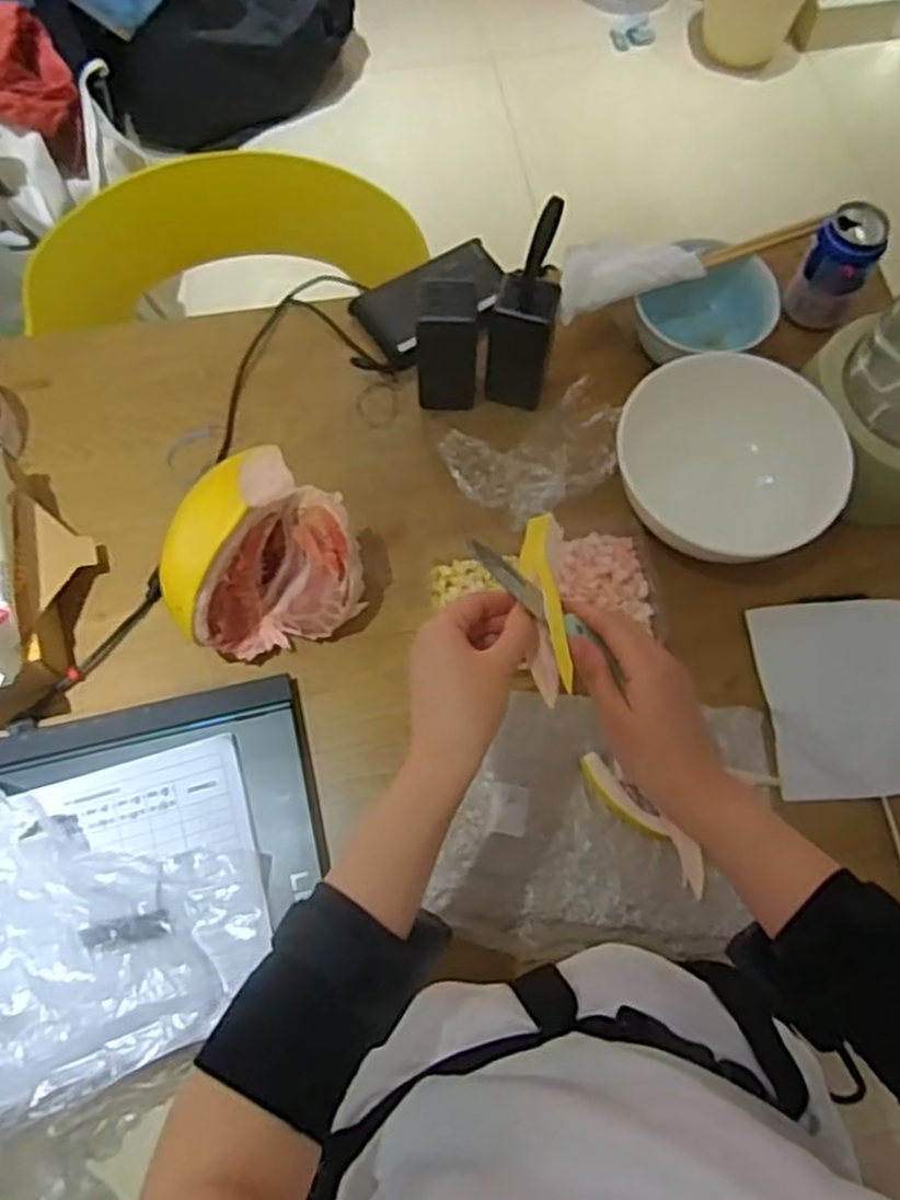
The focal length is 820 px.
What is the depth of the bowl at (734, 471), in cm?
74.3
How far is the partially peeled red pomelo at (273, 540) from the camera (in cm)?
65.9
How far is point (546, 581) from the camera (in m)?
0.480
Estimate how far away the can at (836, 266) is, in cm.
81.9
